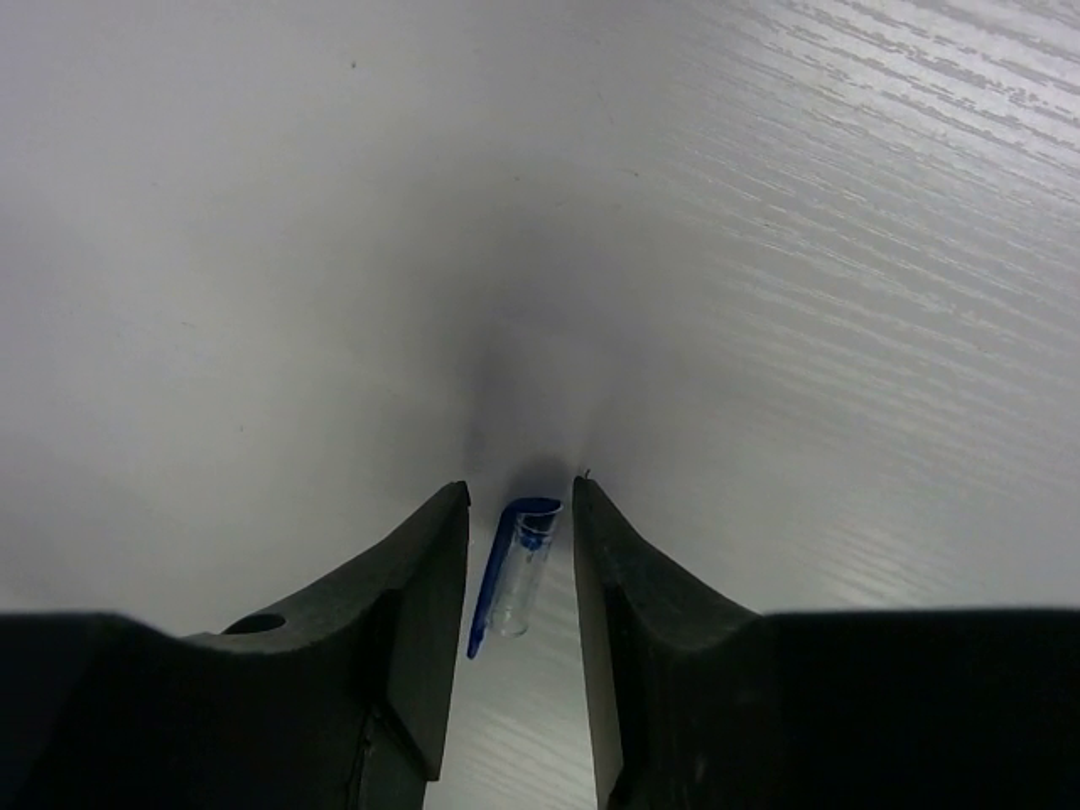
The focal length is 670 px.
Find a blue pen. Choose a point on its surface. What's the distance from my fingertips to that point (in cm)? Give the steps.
Where the fingertips would meet: pixel (519, 496), depth ≈ 14.9 cm
Blue pen: pixel (515, 561), depth ≈ 16.1 cm
Ahead = object depth - fingertip depth = 16.1 - 14.9 = 1.2 cm
Right of the fingertips ≈ -0.2 cm
Down from the fingertips ≈ 1.7 cm
Distance = √(ahead² + right² + down²) = √(1.2² + (-0.2)² + 1.7²) = 2.1 cm
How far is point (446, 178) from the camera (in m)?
0.135
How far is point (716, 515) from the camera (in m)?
0.147
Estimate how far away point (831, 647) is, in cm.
3.2
